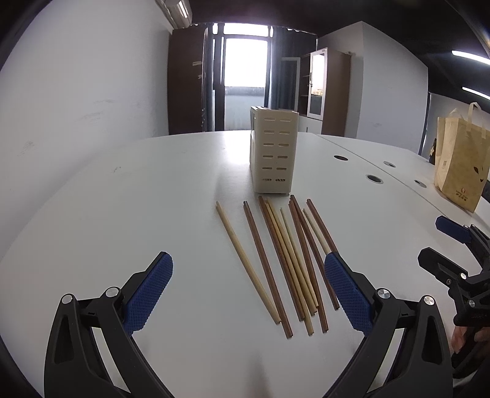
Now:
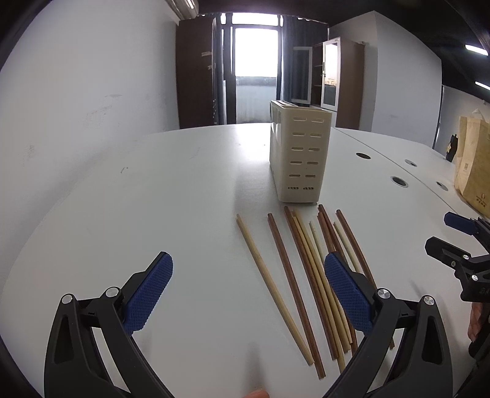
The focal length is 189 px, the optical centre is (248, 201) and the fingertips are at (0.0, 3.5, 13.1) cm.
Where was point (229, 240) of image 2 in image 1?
[210, 226]
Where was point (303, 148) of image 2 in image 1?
[274, 143]
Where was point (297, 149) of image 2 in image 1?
[268, 144]
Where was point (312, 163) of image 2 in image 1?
[282, 157]
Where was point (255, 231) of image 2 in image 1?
[232, 216]
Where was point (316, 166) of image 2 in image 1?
[286, 159]
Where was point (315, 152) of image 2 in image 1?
[285, 148]
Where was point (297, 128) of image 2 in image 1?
[268, 126]
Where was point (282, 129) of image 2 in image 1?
[255, 129]
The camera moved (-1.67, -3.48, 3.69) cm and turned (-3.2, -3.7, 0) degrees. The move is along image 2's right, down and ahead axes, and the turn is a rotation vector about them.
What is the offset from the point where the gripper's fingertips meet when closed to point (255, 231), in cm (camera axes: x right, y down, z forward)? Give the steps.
In image 1: (232, 216)
Lens distortion: small
Corrected for the turn = (232, 216) rotated by (3.2, 3.7, 0) degrees = (244, 205)
Disparity in y = 205 - 231 = -26 px
Pixels from centre = 205 - 201 = 4 px
Depth = (focal length * move down - pixels from centre * move ahead) / disparity = (189 * (-3.48) - 4 * 3.69) / (-26) = (-657.72 - 14.76) / (-26) = -672.48 / (-26) = 25.9 cm
Right of the camera = (x - centre x) * depth / focal length = (255 - 248) * 25.9 / 189 = 1.0 cm
Down from the camera = (y - centre y) * depth / focal length = (231 - 201) * 25.9 / 189 = 4.1 cm
Offset = (right, down, depth) - fingertips = (1.0, 4.1, 25.9) - (0.0, 3.5, 13.1) = (1.0, 0.6, 12.8) cm
Is that point where the fingertips would close? no
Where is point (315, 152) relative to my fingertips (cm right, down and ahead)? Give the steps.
In image 1: (285, 148)
Lens distortion: too large to triangulate
Depth ≈ 25.9 cm
Right of the camera ≈ 9.9 cm
Down from the camera ≈ -7.2 cm
Offset = (right, down, depth) - fingertips = (9.9, -7.2, 25.9) - (0.0, 3.5, 13.1) = (9.9, -10.7, 12.8) cm
Is that point where the fingertips would close? no
